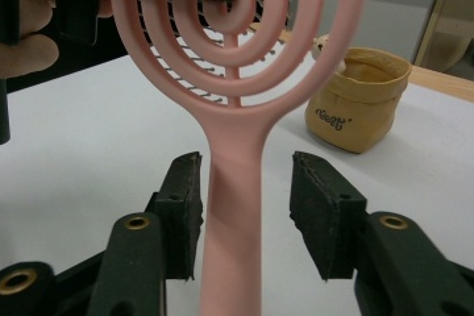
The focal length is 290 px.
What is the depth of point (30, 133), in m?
0.374
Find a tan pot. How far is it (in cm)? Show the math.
Position in the image: (350, 108)
Edges: (335, 145), (381, 52)
Size in the image = sqrt((381 - 335)^2 + (145 - 52)^2) = 104 px
Actual size: about 9.8 cm
Distance from the camera = focal length * actual size / size in the image = 290 * 9.8 / 104 = 27.3 cm
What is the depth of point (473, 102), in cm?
35.4
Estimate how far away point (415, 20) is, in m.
1.167
